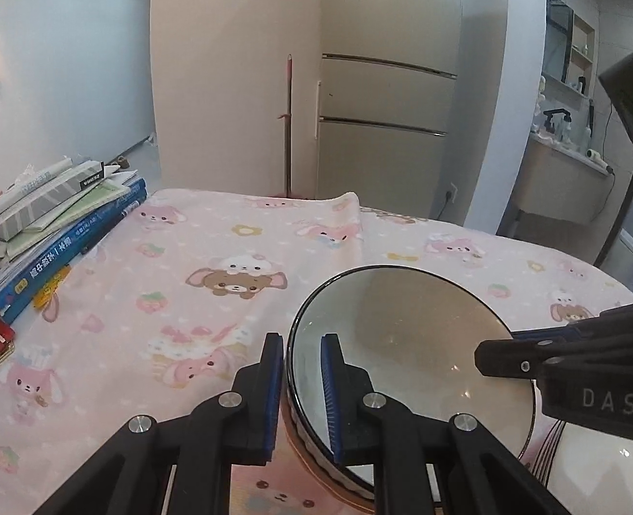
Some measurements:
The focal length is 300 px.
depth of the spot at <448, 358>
About 14.8 centimeters.
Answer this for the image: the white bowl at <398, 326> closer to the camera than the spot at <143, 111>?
yes
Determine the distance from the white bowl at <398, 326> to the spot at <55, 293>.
31.4 centimeters
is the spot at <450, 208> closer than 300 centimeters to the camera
yes
